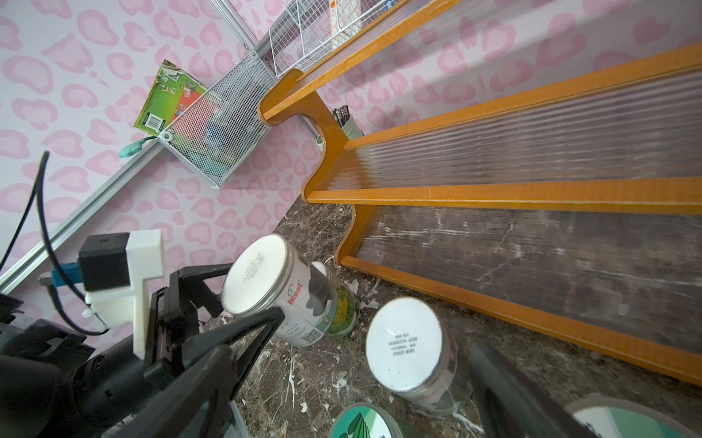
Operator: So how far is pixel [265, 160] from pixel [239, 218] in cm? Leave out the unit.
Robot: 21
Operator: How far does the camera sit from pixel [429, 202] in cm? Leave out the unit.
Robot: 26
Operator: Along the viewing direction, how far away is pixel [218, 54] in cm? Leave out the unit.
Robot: 75
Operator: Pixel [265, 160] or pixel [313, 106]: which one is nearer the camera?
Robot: pixel [313, 106]
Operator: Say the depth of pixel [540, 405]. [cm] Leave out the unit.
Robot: 6
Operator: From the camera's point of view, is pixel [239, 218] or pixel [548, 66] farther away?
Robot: pixel [239, 218]
